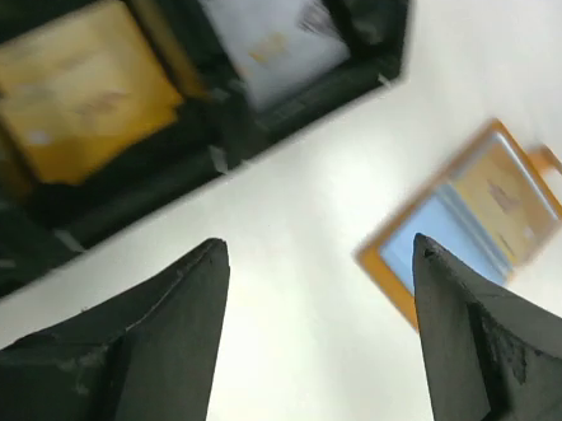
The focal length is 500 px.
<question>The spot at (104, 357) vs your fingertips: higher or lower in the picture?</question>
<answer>lower</answer>
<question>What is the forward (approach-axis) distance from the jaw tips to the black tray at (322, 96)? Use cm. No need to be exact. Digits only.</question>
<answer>15</answer>
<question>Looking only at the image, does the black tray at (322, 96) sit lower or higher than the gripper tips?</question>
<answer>higher</answer>
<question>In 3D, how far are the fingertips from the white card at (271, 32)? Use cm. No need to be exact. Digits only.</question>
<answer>22</answer>
